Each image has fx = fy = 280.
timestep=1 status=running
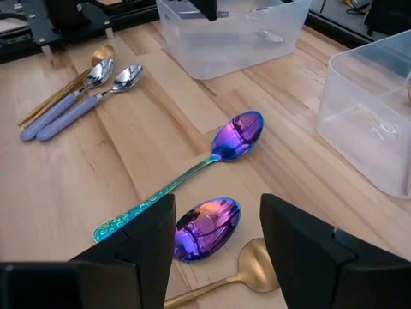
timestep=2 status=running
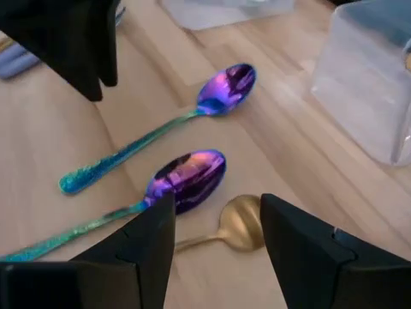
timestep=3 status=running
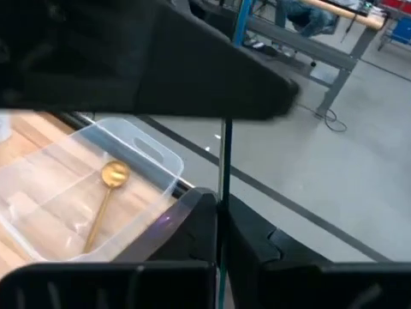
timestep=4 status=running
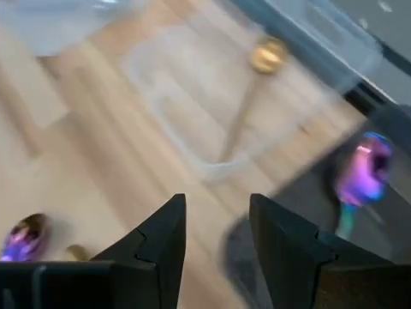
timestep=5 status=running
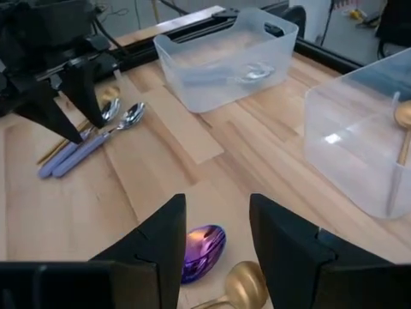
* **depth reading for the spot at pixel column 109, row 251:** 2.5 inches
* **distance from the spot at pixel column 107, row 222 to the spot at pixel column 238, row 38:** 17.2 inches
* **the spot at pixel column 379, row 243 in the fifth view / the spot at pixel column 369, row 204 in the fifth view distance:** 1.4 inches
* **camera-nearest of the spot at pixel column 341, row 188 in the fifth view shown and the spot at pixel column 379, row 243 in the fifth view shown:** The spot at pixel column 379, row 243 in the fifth view shown
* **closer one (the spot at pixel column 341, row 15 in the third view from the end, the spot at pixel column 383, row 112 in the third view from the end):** The spot at pixel column 341, row 15 in the third view from the end
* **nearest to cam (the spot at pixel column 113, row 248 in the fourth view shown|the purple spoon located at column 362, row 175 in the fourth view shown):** The spot at pixel column 113, row 248 in the fourth view shown
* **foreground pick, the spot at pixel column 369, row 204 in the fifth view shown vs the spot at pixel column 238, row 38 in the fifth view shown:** The spot at pixel column 369, row 204 in the fifth view shown
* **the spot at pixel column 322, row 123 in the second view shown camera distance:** 10.9 inches
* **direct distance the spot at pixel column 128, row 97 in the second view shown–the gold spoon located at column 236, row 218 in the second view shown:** 6.3 inches
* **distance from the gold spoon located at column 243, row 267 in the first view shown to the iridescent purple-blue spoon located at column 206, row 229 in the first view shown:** 1.6 inches
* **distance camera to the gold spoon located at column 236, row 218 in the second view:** 7.6 inches
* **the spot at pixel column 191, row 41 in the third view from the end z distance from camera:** 2.8 inches
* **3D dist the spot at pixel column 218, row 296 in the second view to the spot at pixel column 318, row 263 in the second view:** 5.0 inches
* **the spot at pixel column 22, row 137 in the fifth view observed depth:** 16.9 inches
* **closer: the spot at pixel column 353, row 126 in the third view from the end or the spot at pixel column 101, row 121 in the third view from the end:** The spot at pixel column 101, row 121 in the third view from the end
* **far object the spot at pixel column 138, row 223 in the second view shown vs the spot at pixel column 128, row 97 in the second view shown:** The spot at pixel column 128, row 97 in the second view shown
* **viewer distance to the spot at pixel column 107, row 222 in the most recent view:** 11.9 inches
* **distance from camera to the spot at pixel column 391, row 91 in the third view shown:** 138.7 inches
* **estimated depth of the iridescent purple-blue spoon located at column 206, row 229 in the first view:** 8.6 inches
